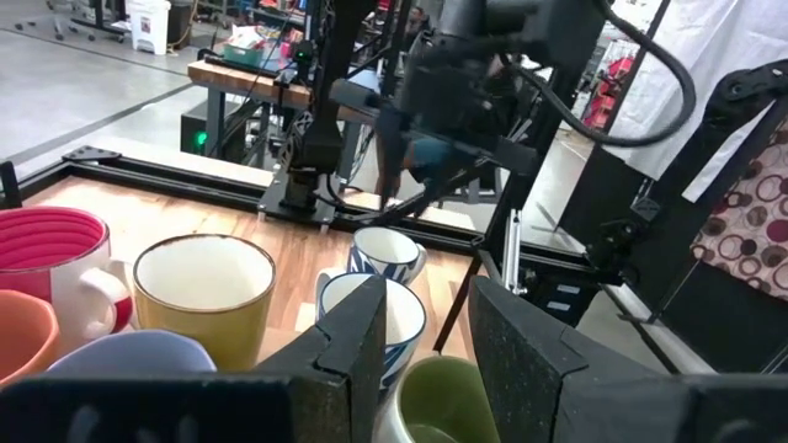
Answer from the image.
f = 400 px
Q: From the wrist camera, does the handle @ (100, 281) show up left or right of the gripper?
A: Left.
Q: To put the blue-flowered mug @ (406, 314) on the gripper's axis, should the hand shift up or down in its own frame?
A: Down.
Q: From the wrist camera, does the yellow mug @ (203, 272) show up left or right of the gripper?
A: Left.
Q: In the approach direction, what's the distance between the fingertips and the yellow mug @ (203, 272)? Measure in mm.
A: About 177 millimeters.
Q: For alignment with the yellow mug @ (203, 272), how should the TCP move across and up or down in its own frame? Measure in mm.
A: 159 millimeters left / 83 millimeters down.
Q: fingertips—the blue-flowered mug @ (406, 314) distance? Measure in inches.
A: About 8.2 inches.
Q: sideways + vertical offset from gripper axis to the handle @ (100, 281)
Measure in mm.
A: 225 millimeters left / 80 millimeters down.
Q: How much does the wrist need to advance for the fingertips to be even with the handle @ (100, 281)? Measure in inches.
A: About 6.2 inches.
